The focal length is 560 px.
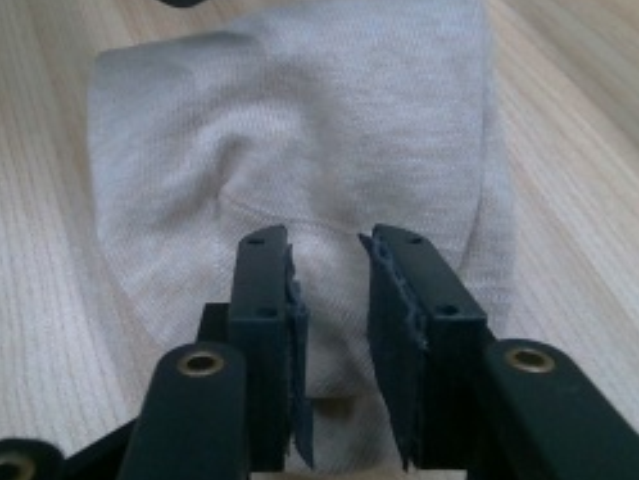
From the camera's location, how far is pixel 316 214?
10.2 centimetres

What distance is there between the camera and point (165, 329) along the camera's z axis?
0.340 feet

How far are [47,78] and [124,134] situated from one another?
0.216 feet

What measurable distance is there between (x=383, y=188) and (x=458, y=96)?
0.91 inches

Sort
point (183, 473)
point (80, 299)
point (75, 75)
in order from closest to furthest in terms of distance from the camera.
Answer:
point (183, 473), point (80, 299), point (75, 75)

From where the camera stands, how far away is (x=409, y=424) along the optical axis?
7.2cm

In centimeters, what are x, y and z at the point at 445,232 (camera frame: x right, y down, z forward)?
(2.3, -0.1, 10.3)

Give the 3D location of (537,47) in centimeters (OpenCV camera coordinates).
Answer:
(6.3, -5.6, 16.5)

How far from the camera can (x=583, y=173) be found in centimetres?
14.5

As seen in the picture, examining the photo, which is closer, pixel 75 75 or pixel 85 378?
pixel 85 378

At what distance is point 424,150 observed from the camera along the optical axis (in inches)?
4.02

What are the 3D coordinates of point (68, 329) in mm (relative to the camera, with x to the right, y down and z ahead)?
(-56, 20, 121)

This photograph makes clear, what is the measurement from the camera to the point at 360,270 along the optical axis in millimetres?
99

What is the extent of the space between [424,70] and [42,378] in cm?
10.1

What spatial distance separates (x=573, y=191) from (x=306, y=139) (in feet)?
0.251

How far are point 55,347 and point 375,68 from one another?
90 millimetres

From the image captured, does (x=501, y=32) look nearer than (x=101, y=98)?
No

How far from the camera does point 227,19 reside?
16.7 cm

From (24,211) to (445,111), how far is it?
0.103 m

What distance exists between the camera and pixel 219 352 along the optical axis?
6.3cm

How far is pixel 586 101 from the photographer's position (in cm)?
15.6

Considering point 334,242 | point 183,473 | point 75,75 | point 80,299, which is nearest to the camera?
point 183,473

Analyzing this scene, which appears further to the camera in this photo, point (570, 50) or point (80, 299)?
point (570, 50)
